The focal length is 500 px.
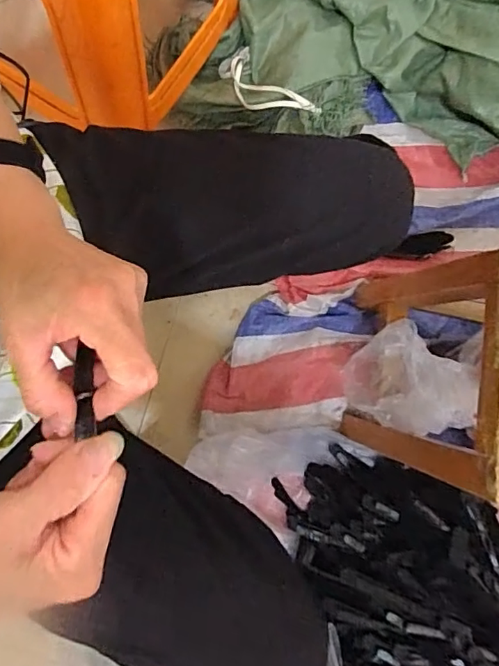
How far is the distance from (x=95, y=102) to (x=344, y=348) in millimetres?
539

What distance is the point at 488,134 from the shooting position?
874mm

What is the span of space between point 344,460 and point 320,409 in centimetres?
7.2

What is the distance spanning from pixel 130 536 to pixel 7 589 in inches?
6.20

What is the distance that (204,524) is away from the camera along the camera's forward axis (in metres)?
0.428

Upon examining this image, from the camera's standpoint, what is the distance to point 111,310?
239 millimetres

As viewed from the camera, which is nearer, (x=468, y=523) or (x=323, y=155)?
(x=323, y=155)

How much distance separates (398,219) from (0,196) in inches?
11.55

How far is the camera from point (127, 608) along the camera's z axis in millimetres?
381

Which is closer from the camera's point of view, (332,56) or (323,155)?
(323,155)

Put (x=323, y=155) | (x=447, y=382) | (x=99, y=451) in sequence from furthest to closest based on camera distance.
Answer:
1. (x=447, y=382)
2. (x=323, y=155)
3. (x=99, y=451)

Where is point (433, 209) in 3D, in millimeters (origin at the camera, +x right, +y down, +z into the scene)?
(297, -216, 870)

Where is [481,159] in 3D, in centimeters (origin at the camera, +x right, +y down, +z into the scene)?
(39.1, -30.9, 89.6)

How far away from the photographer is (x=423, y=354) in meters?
0.715

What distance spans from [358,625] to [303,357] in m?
0.329

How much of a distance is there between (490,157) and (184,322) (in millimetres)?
597

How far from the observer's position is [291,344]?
823mm

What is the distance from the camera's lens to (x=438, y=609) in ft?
2.533

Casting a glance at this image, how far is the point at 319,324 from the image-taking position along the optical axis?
0.811 m

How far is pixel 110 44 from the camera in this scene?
47.1 centimetres

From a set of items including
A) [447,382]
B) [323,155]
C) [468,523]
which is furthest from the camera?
[468,523]

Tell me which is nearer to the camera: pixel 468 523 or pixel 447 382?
pixel 447 382

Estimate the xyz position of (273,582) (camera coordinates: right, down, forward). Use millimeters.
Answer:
(9, 162, 407)
